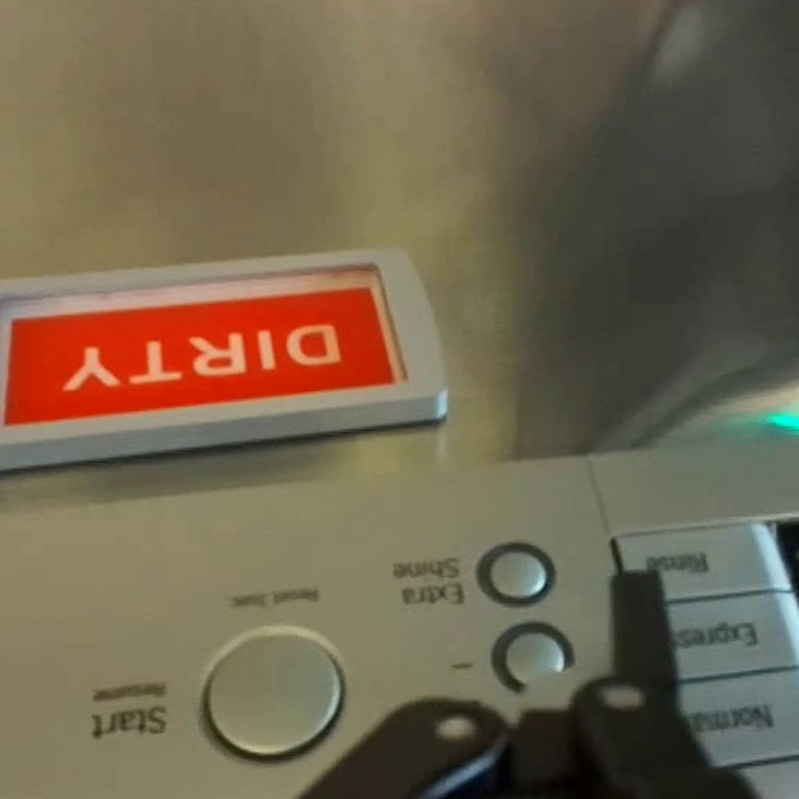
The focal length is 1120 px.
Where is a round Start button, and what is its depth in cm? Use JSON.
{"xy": [274, 691], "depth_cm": 17.2}
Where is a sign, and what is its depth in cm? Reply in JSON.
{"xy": [294, 339], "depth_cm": 22.8}
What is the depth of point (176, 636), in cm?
17.6
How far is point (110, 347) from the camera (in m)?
0.221
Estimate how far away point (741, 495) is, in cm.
20.4
